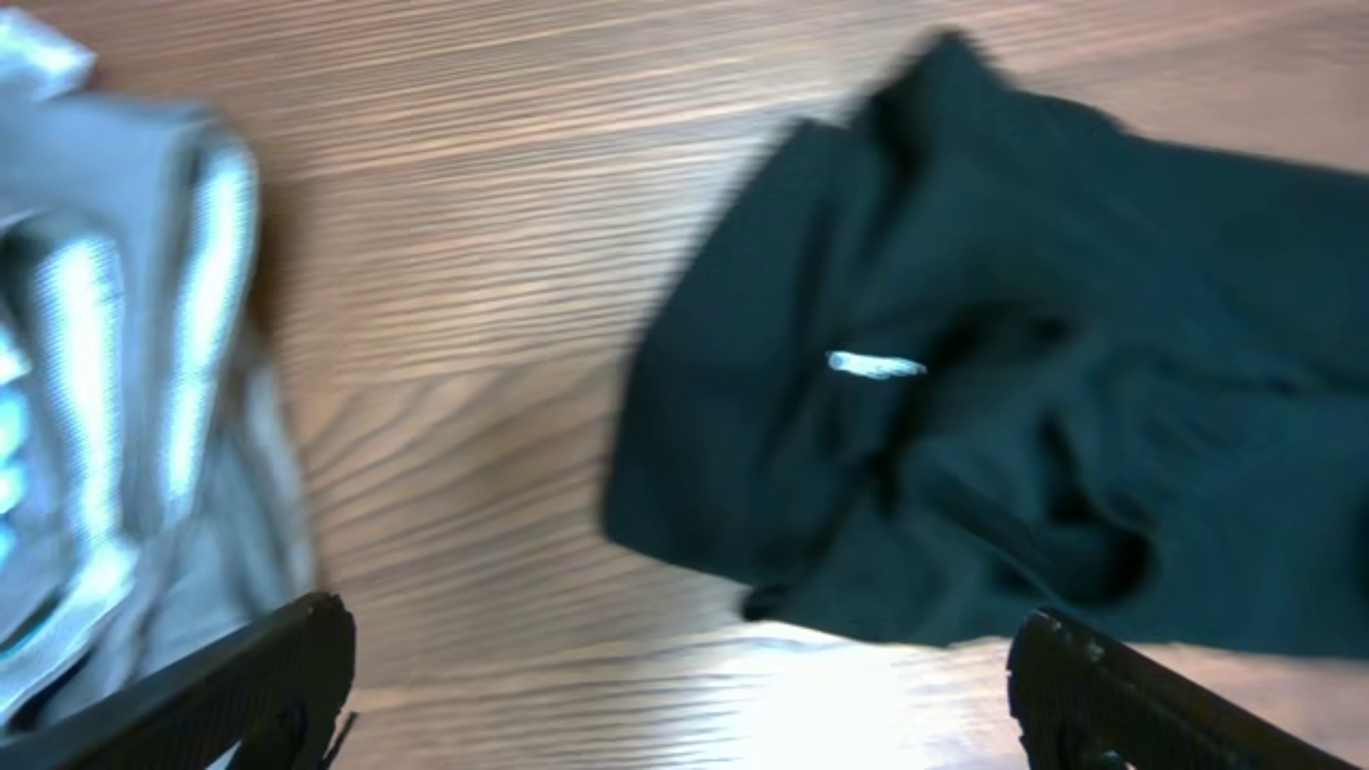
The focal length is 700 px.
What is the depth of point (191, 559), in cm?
22.7
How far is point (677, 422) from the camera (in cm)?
28.4
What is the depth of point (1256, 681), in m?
0.293
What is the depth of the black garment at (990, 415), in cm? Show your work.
True size ≈ 22.4 cm
Endpoints: (984, 633), (1001, 82)
Size in pixels = √((1001 - 984)² + (633 - 82)²) = 551 px
Depth = focal length · true size / size in pixels = 700 · 22.4 / 551 = 28.5 cm
